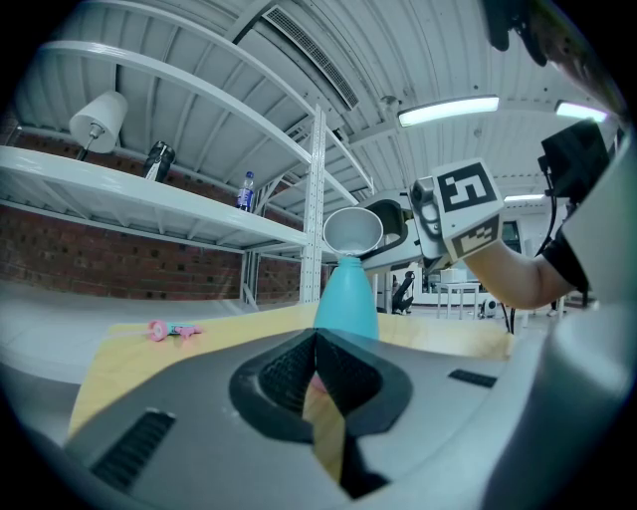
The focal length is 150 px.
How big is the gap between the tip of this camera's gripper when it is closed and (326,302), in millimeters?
39

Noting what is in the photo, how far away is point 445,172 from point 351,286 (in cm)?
16.5

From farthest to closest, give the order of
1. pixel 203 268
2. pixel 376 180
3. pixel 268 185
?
pixel 376 180
pixel 268 185
pixel 203 268

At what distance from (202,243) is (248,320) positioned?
0.692 meters

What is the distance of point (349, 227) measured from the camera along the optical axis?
215mm

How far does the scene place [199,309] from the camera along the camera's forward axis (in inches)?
22.93

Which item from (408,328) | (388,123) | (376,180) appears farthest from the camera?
(376,180)

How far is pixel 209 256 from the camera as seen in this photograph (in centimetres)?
83.3

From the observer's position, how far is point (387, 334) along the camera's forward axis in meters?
0.271

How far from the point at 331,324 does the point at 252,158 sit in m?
0.864

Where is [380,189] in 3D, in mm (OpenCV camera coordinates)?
(1433, -1474, 3133)

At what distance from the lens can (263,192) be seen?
0.976 m

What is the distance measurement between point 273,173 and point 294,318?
0.801 meters

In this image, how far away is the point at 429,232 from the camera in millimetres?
144

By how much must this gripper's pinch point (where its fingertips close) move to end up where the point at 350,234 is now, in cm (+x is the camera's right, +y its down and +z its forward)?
(4.1, -8.3, 10.8)

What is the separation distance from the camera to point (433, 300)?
3711mm

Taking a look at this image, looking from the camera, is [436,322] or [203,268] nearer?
[436,322]

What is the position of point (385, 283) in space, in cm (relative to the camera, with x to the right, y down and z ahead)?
(99.4, 42.8, 207.5)

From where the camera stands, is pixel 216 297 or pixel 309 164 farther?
pixel 216 297

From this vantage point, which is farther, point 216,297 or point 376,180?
point 376,180

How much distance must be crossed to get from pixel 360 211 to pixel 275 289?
46.81 inches

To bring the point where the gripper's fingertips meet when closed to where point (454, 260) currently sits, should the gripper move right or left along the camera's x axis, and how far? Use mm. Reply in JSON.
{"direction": "right", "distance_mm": 152}

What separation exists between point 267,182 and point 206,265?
651 millimetres

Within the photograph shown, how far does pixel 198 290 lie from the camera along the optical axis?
2.508ft

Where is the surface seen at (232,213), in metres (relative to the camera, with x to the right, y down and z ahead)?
(-0.236, -0.112, 0.376)

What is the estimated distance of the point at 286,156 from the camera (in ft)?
2.208

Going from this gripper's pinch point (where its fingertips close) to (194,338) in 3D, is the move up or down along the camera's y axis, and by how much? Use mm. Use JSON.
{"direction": "down", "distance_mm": 81}
